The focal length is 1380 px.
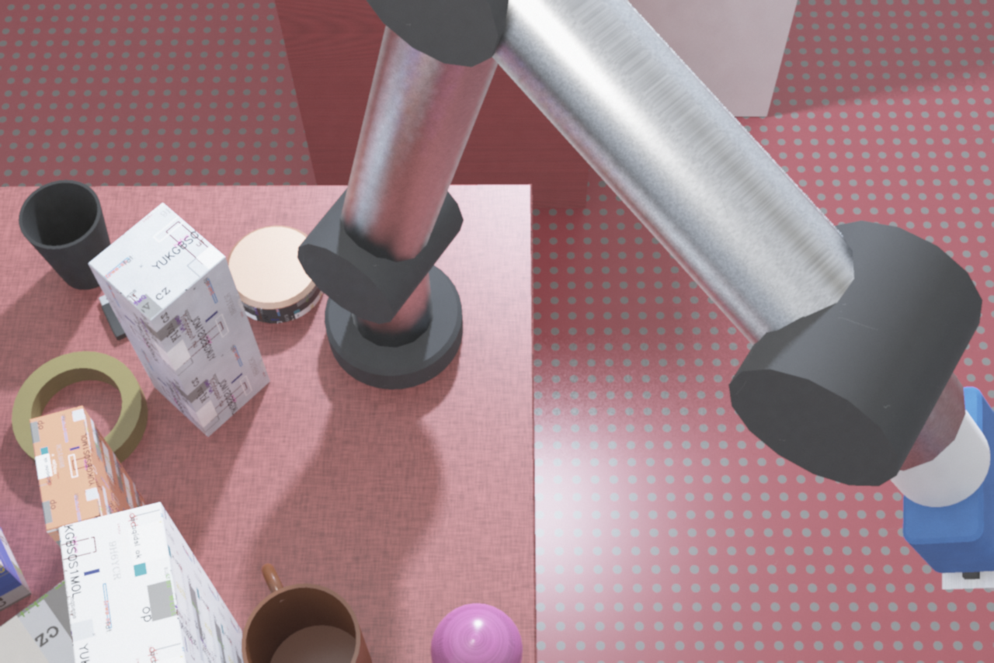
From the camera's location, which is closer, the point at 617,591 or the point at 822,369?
the point at 822,369

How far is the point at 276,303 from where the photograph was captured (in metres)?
1.19

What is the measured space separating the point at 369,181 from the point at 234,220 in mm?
373

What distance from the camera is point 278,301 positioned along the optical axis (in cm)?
119.3

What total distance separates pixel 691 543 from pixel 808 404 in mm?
1415

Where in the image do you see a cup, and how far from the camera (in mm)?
[64,224], 1230 mm

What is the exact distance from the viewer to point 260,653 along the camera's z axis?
3.412 ft

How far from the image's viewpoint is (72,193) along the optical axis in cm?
120.1

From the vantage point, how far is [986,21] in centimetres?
248.9

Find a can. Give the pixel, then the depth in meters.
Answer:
(272, 275), 1.205 meters

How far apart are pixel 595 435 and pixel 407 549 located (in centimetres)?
102.1

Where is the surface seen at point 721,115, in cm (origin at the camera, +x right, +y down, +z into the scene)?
(11.1, -10.7, 68.3)

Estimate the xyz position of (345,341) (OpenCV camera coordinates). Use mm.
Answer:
(-129, 8, 1174)

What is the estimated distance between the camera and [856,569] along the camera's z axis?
2.02m

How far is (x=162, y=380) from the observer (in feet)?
3.72

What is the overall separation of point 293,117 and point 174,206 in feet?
3.79

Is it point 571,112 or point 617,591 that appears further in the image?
point 617,591

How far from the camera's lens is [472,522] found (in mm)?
1133

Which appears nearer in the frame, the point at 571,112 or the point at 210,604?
the point at 571,112
